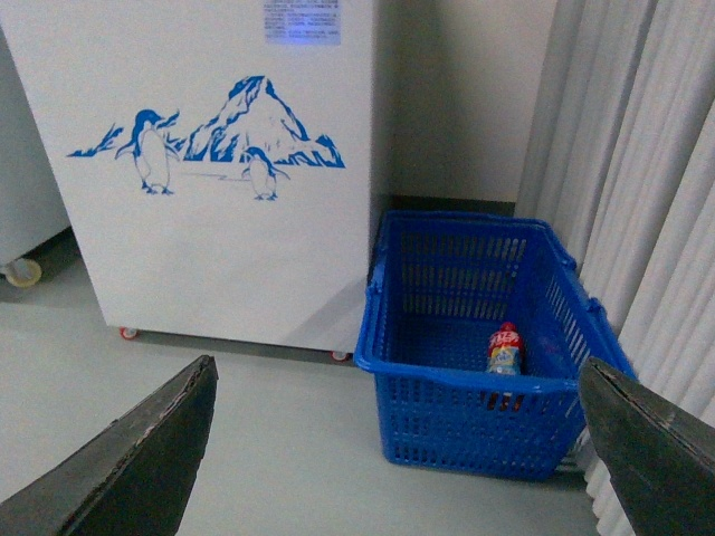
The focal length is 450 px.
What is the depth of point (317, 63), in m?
0.583
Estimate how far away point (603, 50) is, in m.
0.634
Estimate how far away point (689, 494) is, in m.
0.071
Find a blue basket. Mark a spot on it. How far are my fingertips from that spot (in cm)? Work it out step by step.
Where the fingertips would meet: pixel (392, 373), depth ≈ 10.0 cm
Blue basket: pixel (448, 414), depth ≈ 61.3 cm
Ahead = object depth − fingertip depth = 61.3 − 10.0 = 51.3 cm
Right of the fingertips ≈ 11.7 cm
Down from the fingertips ≈ 17.3 cm
Straight-line distance = √(ahead² + right² + down²) = √(51.3² + 11.7² + 17.3²) = 55.4 cm
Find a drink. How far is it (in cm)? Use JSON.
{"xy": [507, 348], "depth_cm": 81.7}
